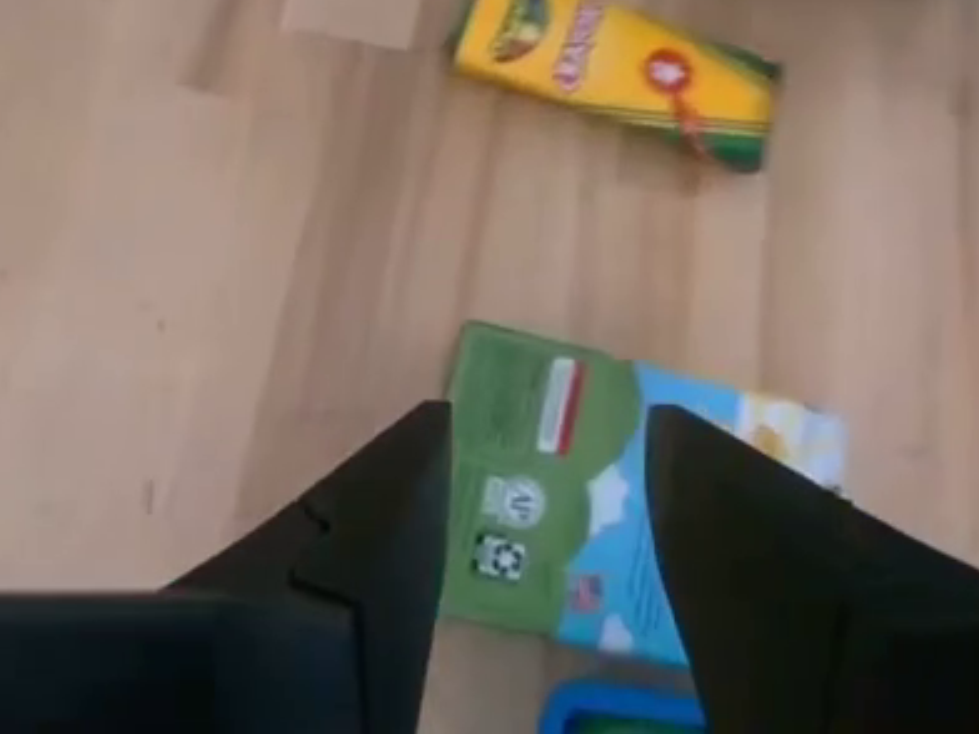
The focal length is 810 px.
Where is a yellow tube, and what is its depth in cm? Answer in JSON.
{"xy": [618, 63], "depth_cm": 24.4}
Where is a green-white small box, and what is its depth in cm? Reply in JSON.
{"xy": [555, 495], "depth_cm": 20.1}
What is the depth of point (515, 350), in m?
0.208
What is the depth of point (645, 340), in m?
0.242
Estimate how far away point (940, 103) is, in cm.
27.2
